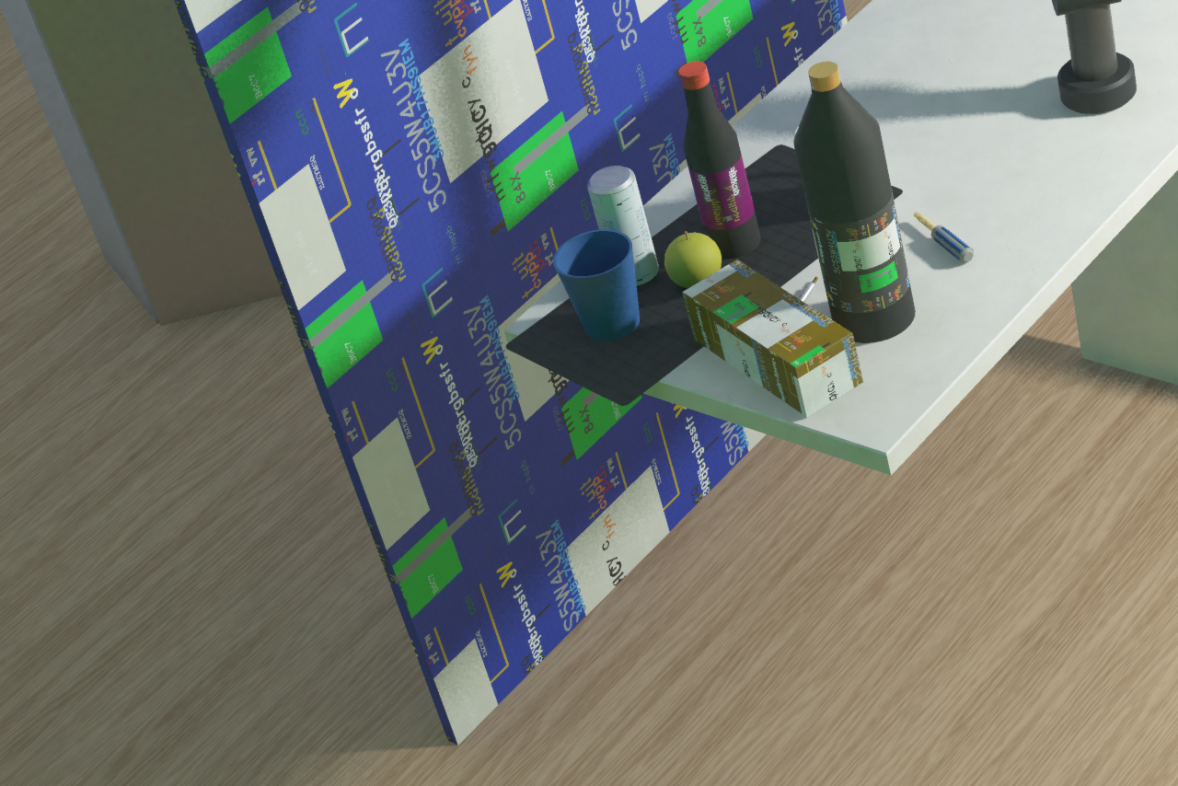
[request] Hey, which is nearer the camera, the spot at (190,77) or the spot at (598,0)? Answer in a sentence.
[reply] Of the spot at (190,77) and the spot at (598,0), the camera is closer to the spot at (598,0).
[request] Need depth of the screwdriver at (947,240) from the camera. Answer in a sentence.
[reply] Measured from the camera, the screwdriver at (947,240) is 9.5 ft away.
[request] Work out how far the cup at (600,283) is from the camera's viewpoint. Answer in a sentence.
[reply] Seen from the camera, the cup at (600,283) lies at a depth of 9.4 ft.
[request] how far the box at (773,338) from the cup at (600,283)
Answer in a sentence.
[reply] Taking depth into account, the box at (773,338) and the cup at (600,283) are 0.7 ft apart.
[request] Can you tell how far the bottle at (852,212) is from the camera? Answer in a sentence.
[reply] The camera is separated from the bottle at (852,212) by 8.9 ft.
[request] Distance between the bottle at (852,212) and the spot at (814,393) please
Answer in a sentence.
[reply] Going straight from the bottle at (852,212) to the spot at (814,393) covers 0.6 ft.
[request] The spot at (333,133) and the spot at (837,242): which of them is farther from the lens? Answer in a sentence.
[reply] In terms of distance to the camera, between the spot at (333,133) and the spot at (837,242) the larger belongs to the spot at (333,133).
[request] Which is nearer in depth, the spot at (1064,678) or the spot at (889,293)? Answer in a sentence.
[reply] Between the spot at (1064,678) and the spot at (889,293), the lens is nearest to the spot at (889,293).
